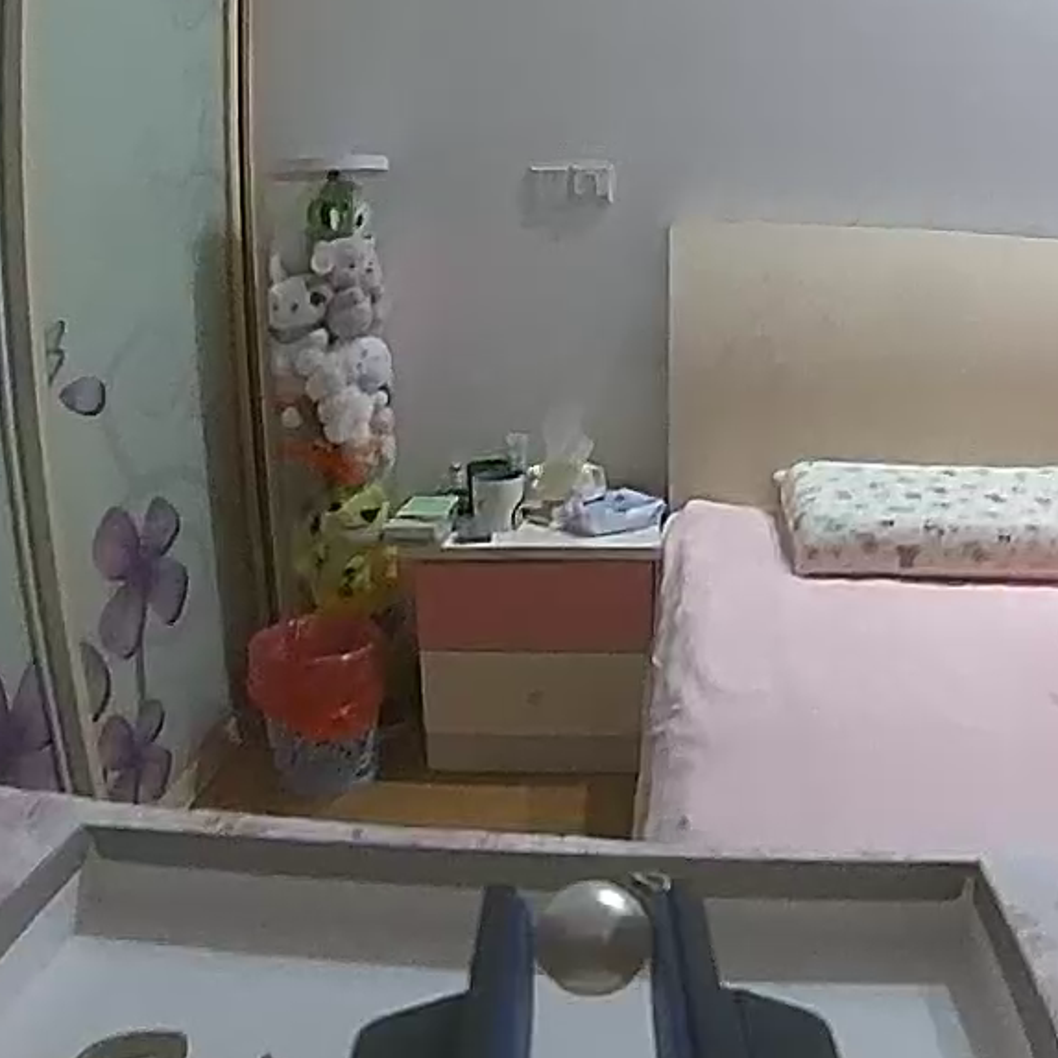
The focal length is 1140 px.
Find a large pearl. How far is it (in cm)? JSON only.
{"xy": [591, 935], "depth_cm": 12.0}
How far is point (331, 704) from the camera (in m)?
2.039
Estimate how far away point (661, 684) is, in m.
1.529
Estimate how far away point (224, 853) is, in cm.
38.9
